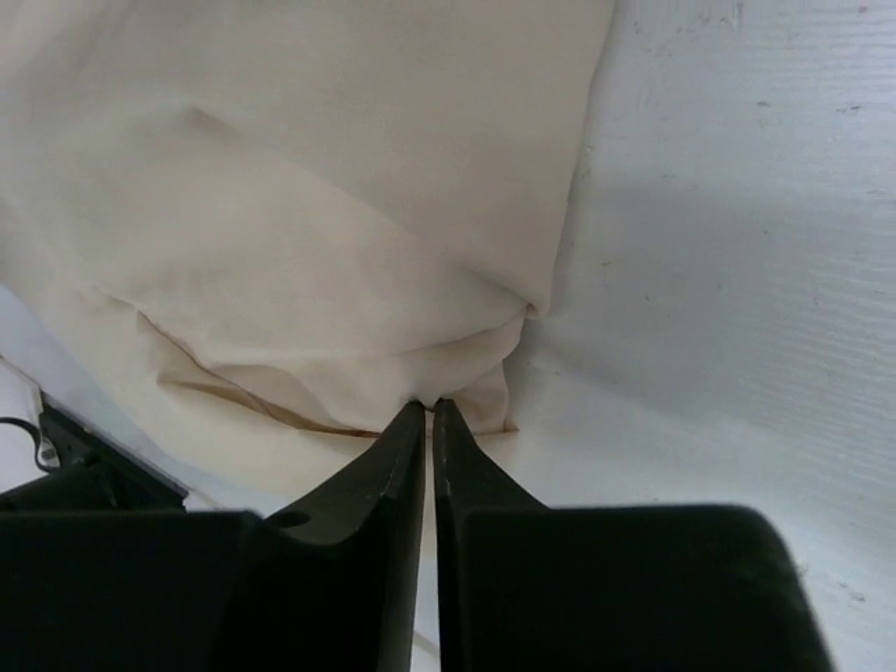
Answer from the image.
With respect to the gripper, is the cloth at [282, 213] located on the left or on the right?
Left.

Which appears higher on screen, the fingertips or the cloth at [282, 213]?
The cloth at [282, 213].

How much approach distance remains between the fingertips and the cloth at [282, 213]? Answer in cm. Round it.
5cm.

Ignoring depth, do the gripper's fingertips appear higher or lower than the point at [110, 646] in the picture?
Higher.

